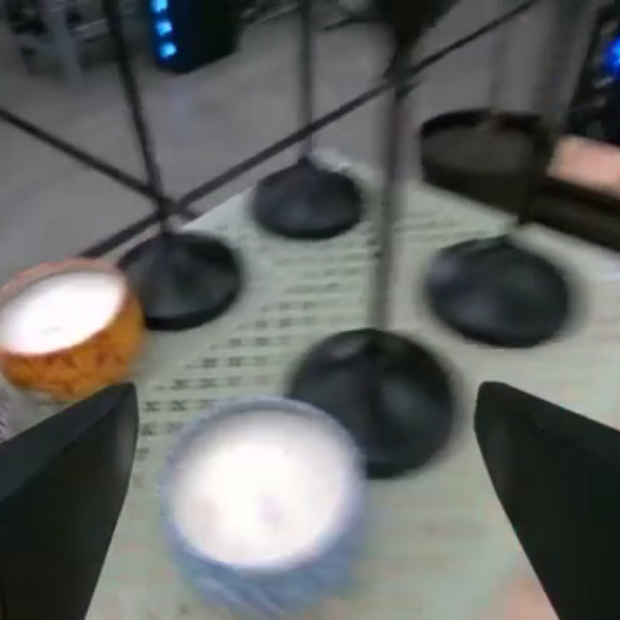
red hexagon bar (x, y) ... Not in the image
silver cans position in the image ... Not found
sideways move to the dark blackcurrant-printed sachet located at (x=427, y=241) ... Not found
